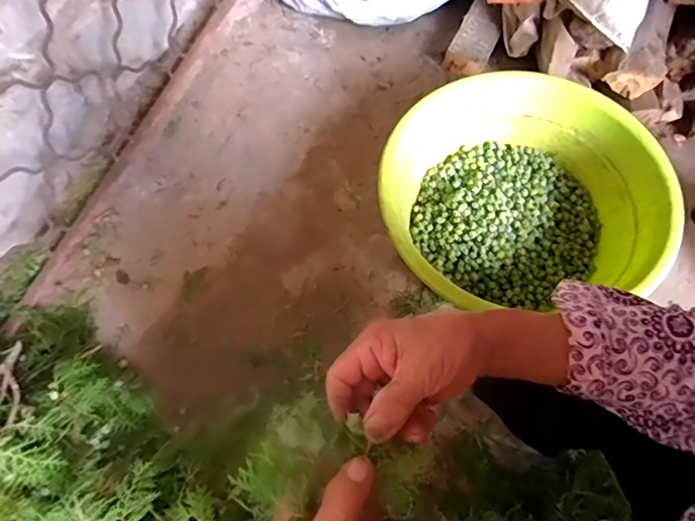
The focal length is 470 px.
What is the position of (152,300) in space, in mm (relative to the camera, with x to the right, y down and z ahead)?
(-351, 72, 881)

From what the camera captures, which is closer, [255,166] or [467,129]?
[467,129]

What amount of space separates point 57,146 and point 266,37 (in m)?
0.531

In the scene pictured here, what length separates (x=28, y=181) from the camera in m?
0.875

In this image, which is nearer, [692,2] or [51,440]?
[51,440]

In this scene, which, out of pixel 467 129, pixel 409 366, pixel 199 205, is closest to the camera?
pixel 409 366

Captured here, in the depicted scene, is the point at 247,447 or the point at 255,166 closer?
the point at 247,447

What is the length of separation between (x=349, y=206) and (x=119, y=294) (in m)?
0.454

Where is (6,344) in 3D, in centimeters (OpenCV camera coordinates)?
(-56.7, 14.0, 82.8)

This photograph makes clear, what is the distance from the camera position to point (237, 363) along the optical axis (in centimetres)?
82.9

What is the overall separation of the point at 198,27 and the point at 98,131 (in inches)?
13.03

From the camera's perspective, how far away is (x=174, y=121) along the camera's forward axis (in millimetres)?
1070

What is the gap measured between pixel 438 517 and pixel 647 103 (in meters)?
0.846

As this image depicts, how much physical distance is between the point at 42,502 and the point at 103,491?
0.076 meters

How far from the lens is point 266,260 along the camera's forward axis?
92.3 centimetres

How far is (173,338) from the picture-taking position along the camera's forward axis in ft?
2.804

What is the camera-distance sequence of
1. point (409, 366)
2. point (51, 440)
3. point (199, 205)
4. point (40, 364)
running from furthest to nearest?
point (199, 205) > point (40, 364) > point (51, 440) > point (409, 366)

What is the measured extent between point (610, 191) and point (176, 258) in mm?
810

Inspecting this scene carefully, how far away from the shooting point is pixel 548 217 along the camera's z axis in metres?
0.826

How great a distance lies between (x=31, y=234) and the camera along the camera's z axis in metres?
0.896

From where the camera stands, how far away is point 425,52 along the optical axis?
113.4cm

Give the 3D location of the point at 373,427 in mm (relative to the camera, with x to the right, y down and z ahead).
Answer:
(17, 102, 288)

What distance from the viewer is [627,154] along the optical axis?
76.1 centimetres
